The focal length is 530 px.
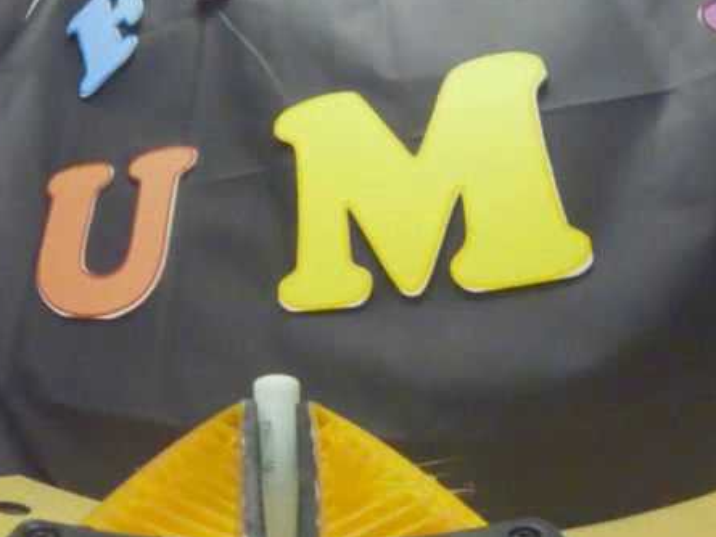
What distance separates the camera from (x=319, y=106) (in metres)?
0.688

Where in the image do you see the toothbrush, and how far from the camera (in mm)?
(275,397), 151 mm

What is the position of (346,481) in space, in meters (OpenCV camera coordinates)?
(-0.001, 0.058, 0.113)

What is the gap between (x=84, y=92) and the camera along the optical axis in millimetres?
897

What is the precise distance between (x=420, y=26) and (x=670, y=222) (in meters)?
0.474

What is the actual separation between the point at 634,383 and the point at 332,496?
489 millimetres

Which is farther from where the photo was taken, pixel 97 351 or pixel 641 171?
pixel 97 351

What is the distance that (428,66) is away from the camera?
661 millimetres

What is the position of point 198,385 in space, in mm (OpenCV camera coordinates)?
(-200, 179, 635)

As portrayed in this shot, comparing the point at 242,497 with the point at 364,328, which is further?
the point at 364,328

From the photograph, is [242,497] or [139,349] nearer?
[242,497]

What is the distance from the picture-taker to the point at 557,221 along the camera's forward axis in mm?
551

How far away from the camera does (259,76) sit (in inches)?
29.21

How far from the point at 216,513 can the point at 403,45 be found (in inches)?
28.81

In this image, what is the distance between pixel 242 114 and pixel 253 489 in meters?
0.730

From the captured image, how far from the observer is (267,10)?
2.530 feet

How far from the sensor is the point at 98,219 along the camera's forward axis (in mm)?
777

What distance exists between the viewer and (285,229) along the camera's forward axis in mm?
663
